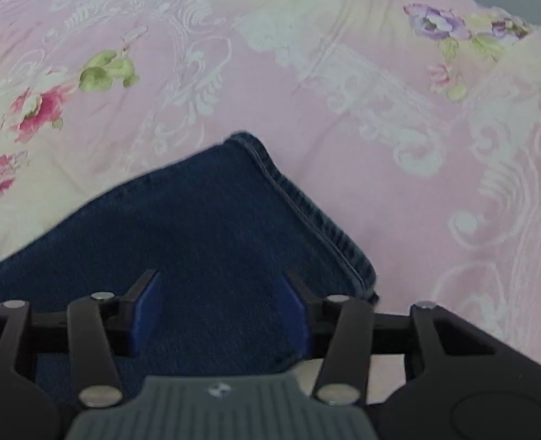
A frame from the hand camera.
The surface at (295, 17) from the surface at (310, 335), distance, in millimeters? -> Approximately 441 mm.
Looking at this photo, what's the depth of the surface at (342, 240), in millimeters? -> It's 223 mm away.
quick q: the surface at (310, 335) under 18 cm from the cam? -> Yes.
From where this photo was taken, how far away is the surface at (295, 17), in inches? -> About 17.5 in.
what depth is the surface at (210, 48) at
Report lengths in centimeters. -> Its depth is about 43.2 cm.
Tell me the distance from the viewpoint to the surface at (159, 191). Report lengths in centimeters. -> I'd estimate 28.0 cm.
